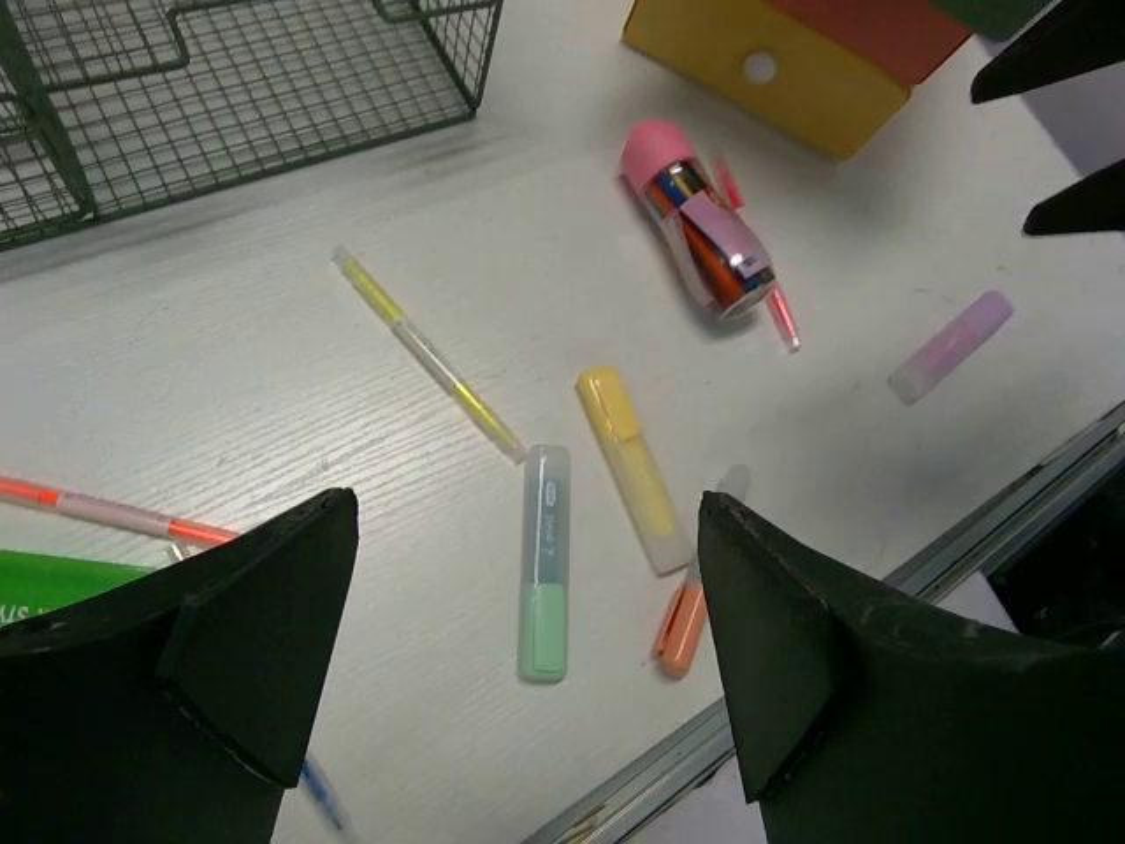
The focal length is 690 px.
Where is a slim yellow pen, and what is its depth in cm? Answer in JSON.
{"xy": [405, 329], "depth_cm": 37.5}
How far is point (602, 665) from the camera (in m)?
0.350
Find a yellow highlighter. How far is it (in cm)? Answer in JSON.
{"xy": [600, 385], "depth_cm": 38.3}
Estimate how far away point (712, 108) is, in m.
0.488
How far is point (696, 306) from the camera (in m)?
0.433
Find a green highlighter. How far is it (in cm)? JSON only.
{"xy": [549, 461], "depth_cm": 36.6}
